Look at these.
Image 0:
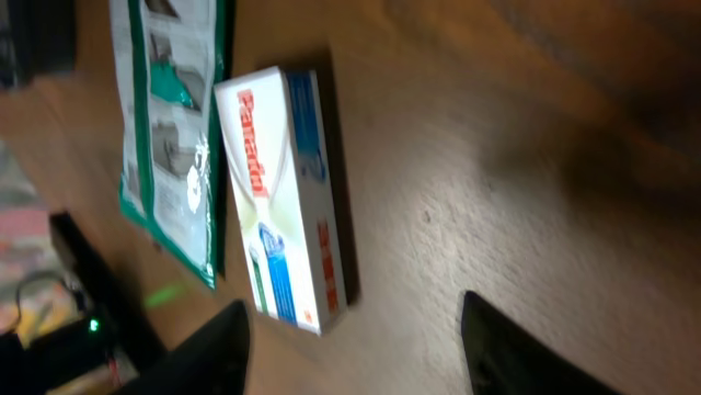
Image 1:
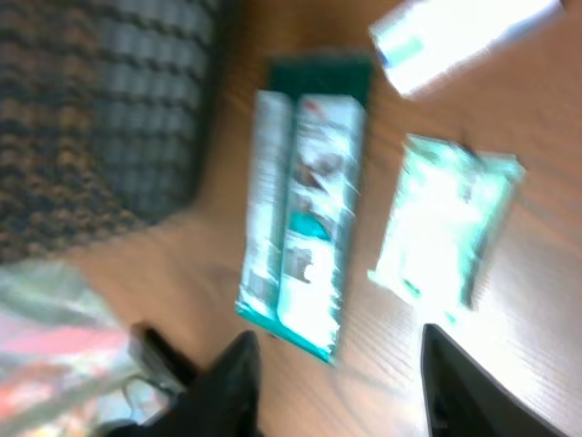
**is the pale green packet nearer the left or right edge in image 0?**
left

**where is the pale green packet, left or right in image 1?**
right

